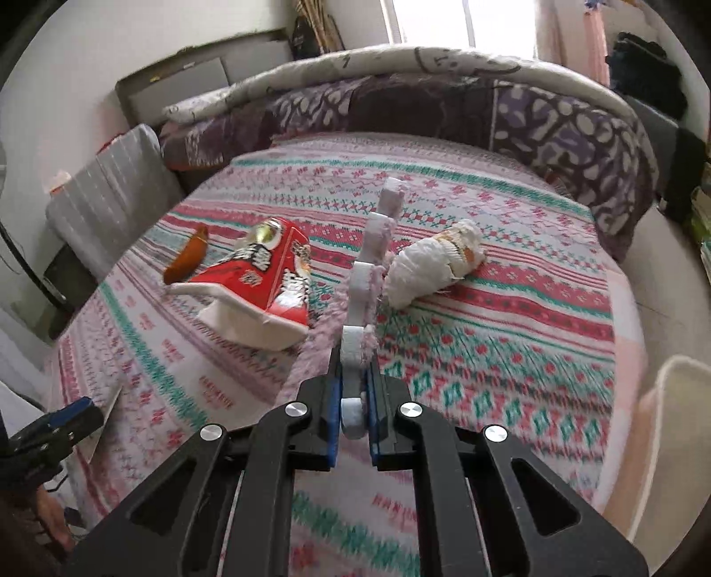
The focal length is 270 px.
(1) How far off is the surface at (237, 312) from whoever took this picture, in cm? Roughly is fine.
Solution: Around 17 centimeters.
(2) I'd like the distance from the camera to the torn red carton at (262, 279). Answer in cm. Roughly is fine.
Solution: It's about 16 centimeters away.
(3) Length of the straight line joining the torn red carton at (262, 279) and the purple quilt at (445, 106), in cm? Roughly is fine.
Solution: Just about 40 centimeters.
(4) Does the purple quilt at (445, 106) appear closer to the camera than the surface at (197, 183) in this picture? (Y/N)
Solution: Y
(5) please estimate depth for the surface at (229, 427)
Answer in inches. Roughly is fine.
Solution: It's about 6 inches away.
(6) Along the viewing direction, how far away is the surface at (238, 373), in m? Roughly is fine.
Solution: 0.17 meters from the camera.
